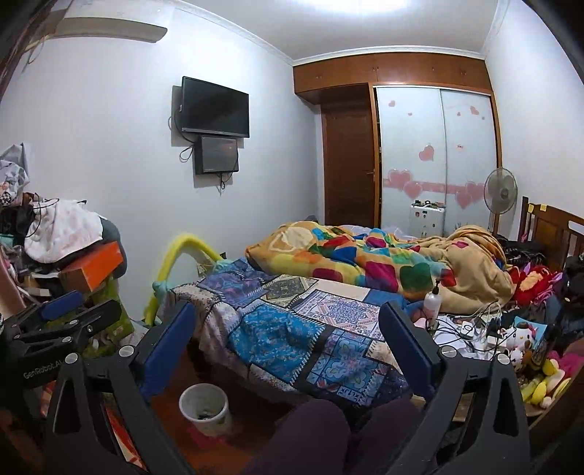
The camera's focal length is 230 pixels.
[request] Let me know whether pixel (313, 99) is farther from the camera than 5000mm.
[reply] No
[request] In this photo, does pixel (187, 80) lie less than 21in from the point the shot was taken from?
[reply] No
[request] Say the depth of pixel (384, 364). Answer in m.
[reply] It's 0.482m away.
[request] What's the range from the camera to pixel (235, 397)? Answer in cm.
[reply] 83.1cm.
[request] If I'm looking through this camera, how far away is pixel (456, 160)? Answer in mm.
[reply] Pixel (456, 160) sits about 1822mm away.
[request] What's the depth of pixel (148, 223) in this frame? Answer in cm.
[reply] The camera is 125.8cm from pixel (148, 223).
